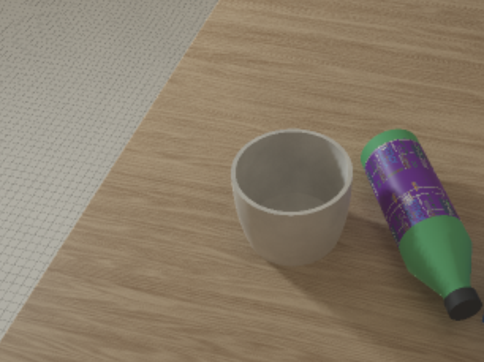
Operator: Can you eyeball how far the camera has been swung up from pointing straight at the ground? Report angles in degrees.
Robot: 44
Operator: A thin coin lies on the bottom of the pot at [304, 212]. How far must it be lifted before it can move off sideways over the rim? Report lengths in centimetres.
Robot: 8
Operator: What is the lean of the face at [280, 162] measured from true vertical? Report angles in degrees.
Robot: 5
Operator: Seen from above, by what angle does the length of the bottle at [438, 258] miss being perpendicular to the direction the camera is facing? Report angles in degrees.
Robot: 79
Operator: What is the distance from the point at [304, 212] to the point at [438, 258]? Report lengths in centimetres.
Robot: 12
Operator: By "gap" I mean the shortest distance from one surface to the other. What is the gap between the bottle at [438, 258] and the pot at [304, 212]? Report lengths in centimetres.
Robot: 3
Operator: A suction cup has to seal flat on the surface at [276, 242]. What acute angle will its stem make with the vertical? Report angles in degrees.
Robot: 84
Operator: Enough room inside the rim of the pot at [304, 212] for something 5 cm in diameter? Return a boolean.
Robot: true
